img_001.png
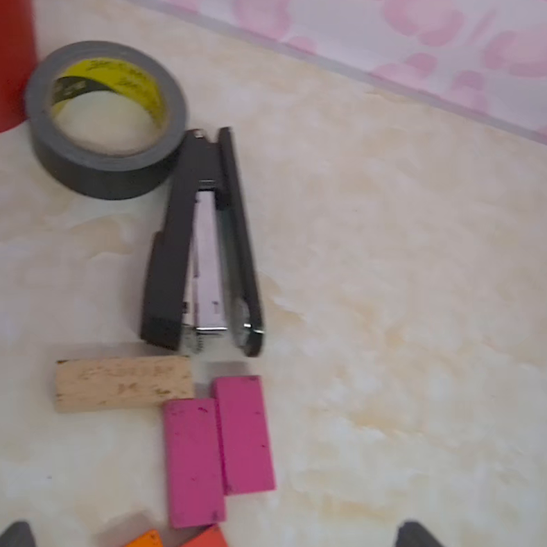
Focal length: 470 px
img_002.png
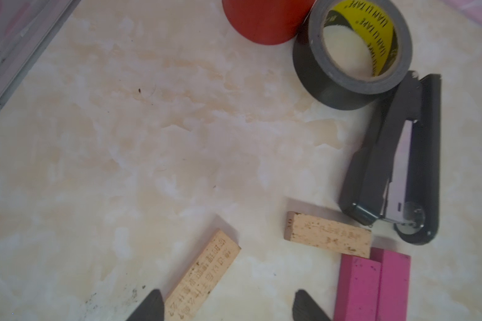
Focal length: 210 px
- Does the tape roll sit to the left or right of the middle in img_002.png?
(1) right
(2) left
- 1
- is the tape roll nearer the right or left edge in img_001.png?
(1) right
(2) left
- 2
